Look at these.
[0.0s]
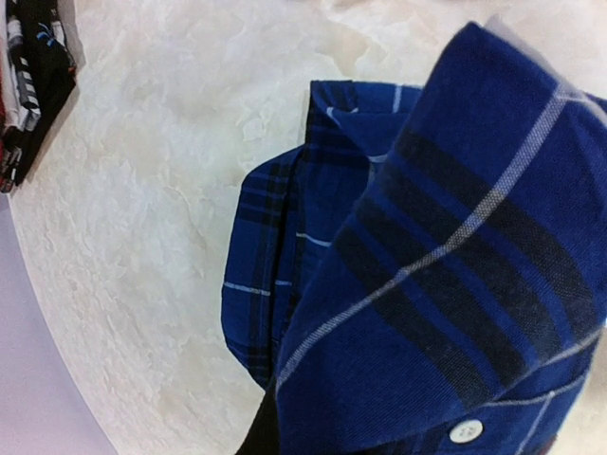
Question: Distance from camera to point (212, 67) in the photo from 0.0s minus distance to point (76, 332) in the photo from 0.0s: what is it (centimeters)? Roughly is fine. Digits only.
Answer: -12

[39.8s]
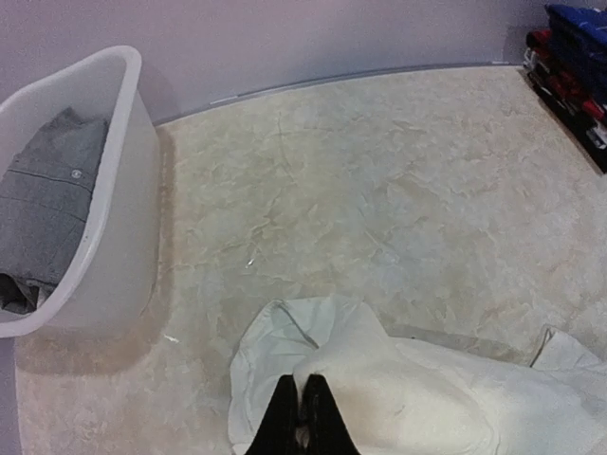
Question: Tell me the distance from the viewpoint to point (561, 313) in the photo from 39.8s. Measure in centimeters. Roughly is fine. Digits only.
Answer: 28

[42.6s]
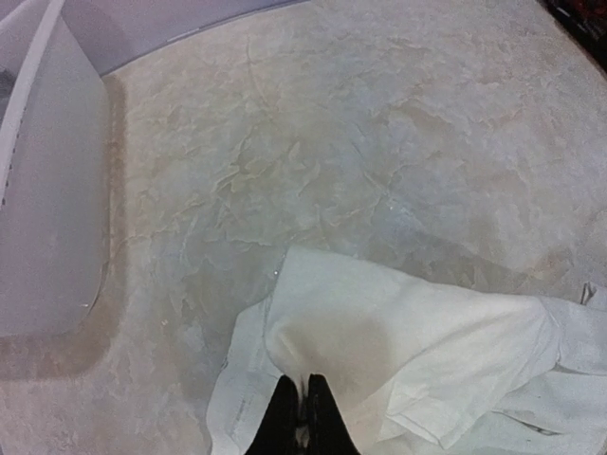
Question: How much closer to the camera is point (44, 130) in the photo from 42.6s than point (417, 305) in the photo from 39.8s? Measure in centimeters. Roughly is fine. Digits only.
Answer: 14

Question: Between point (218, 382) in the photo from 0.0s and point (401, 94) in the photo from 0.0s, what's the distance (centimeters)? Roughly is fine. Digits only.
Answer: 26

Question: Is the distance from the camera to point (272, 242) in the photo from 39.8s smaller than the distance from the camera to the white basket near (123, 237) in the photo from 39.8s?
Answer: No.

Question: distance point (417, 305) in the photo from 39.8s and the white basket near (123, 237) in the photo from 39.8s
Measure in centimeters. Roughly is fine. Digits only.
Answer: 28

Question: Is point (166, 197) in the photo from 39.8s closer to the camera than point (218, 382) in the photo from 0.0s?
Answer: No.

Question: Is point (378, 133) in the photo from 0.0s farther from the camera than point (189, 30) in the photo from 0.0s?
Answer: No.

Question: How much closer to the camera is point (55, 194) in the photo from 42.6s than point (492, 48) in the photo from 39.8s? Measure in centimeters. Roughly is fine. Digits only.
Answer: 29

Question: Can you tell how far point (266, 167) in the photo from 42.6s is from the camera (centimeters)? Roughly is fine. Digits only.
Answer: 27

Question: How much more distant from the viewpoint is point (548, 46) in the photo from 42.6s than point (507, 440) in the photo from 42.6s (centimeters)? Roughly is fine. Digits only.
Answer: 13

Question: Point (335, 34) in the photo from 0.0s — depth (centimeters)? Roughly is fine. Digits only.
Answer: 18

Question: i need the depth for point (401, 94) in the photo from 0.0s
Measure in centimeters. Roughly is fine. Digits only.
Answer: 16

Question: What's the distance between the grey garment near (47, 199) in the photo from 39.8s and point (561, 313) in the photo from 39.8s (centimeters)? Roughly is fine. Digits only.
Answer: 57

